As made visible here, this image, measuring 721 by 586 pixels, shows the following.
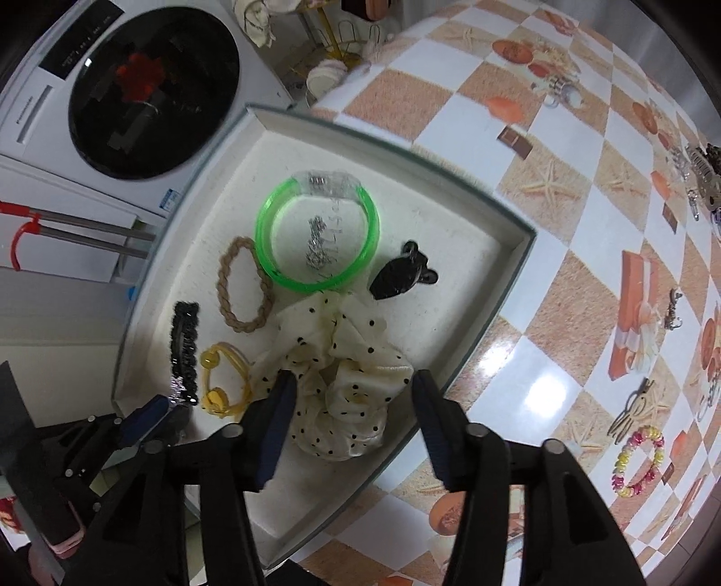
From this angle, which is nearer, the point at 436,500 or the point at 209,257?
the point at 436,500

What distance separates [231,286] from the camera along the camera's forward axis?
17.8cm

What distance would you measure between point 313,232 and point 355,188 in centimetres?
3.8

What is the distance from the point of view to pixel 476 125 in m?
0.15

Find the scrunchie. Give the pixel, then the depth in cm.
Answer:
(343, 383), 11.8 cm

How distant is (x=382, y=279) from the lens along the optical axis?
0.479 ft

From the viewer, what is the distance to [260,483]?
6.5 cm

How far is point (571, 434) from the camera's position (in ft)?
0.42

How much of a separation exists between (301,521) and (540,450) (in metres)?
0.18

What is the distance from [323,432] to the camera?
5.43 inches

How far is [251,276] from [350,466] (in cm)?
14.0

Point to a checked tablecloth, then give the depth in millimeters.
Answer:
[563,226], 137 millimeters

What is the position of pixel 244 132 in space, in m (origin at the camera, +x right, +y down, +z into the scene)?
(-0.083, -0.133, 0.169)

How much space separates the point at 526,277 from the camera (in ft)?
0.47

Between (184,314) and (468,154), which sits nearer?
(468,154)

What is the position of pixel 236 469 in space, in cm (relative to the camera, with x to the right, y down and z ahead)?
(-3.3, 4.5, 6.3)

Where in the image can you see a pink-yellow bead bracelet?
(638,462)

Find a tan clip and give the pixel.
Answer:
[631,413]

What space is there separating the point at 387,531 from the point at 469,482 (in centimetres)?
14.6

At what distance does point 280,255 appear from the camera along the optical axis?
0.17m

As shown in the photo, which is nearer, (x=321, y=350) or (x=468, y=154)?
(x=321, y=350)
